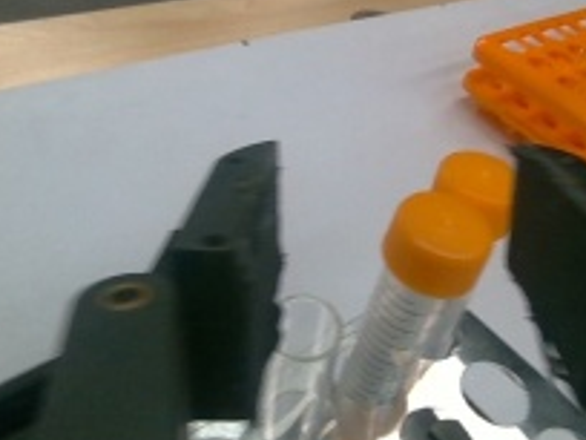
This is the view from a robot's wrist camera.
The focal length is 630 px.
- Estimate the camera's range to the spot at pixel (245, 133).
- Around 13.7in.
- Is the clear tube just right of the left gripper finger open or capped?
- Open, with no cap
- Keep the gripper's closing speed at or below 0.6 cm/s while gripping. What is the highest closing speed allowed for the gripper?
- The gripper may close at no more than 0.6 cm/s.
- what depth is the metal rack located at (527, 412) at
- 6.3in, roughly.
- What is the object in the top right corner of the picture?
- An orange plastic rack
- How far away from the viewer does the spot at pixel (116, 231) sit?
- Depth: 11.1in.
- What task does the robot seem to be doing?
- Handling tubes in a rack
